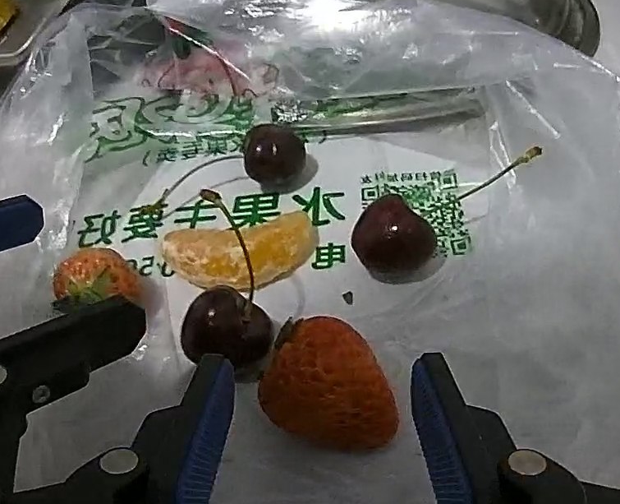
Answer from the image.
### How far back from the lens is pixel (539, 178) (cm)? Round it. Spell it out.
Sixteen centimetres.

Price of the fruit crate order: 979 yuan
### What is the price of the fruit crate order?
979 yuan

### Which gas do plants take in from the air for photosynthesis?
Carbon dioxide

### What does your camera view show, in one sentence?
Cherries, strawberries and a citrus segment are lying on a printed plastic bag, with dark gripper parts in the foreground.

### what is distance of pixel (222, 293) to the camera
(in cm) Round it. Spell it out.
Fifteen centimetres.

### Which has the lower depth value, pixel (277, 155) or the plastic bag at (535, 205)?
The plastic bag at (535, 205).

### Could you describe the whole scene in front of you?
Three dark cherries with stems, two strawberries and a peeled citrus segment are spread out on a whitish plastic bag with green printing. Black and blue gripper fingers reach in from the bottom of the view, and another black and blue part shows at the left edge.

